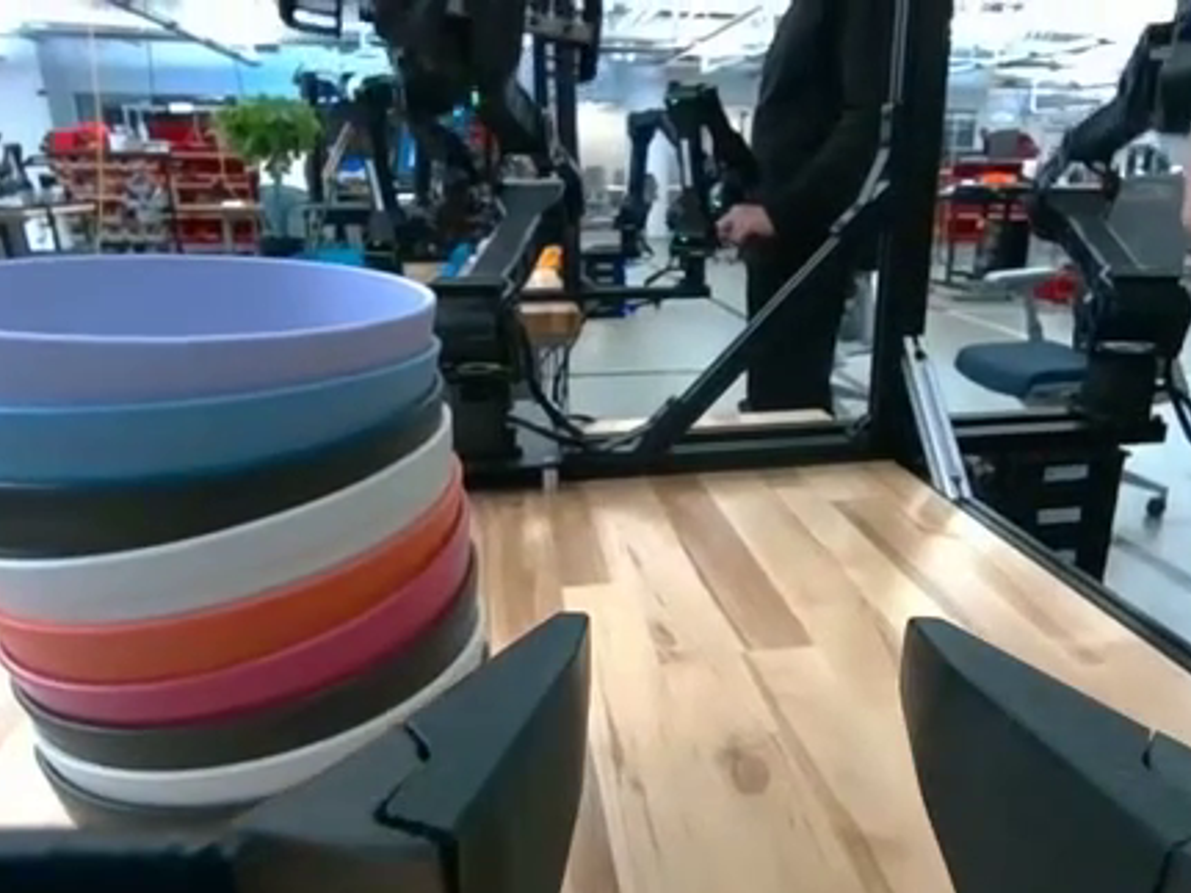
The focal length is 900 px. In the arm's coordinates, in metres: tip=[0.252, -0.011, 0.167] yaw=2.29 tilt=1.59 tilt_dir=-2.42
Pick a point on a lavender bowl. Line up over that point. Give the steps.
Lavender bowl: at (150, 311)
Spot straight below the gripper: below the picture
Offset right in the picture ≈ -0.197 m
Offset up in the picture ≈ 0.220 m
Picture right, in the arm's axes = (cos(yaw), sin(yaw)) = (cos(2.29), sin(2.29)) = (-0.659, 0.752)
Picture up, in the arm's axes = (-sin(yaw), cos(yaw)) = (-0.752, -0.659)
Move = offset right × picture right + offset up × picture up = -0.197 × (-0.659, 0.752) + 0.220 × (-0.752, -0.659) = (-0.036, -0.293) m
Target = tip + move = (0.252, -0.011) + (-0.036, -0.293) = (0.216, -0.304) m
Distance to move = √((-0.036)² + (-0.293)²) = 0.295 m
Lined up before moving (within 0.02 m)? 0.295 ≥ 0.02, so no
